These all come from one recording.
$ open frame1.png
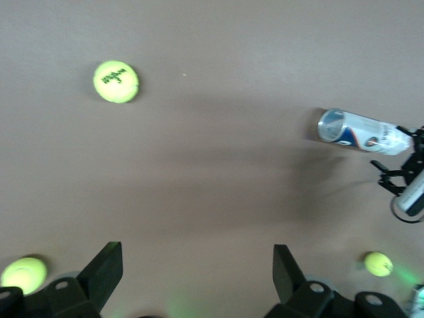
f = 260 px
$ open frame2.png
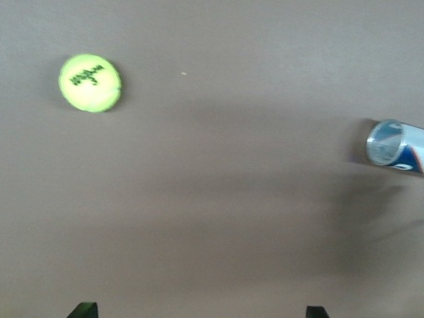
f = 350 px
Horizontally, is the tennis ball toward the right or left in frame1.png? Left.
